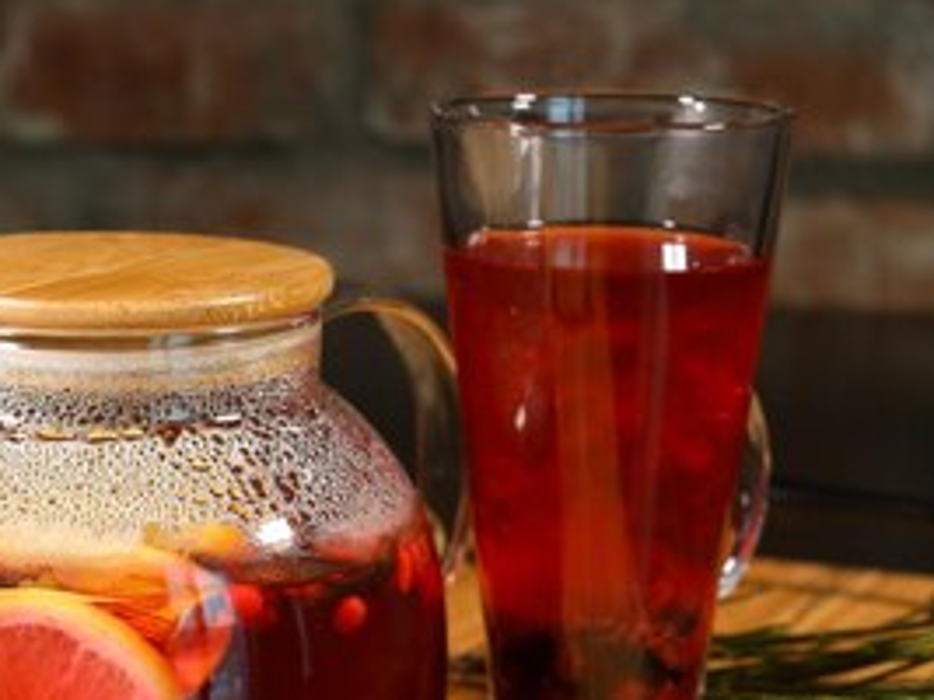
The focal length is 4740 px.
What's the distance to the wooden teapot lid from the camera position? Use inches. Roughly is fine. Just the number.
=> 35
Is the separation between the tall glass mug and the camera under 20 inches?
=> No.
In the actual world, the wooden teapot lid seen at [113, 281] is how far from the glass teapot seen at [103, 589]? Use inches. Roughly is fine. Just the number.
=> 2
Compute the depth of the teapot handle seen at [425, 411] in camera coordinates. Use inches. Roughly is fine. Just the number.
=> 40
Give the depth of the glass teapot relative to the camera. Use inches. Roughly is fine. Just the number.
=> 35
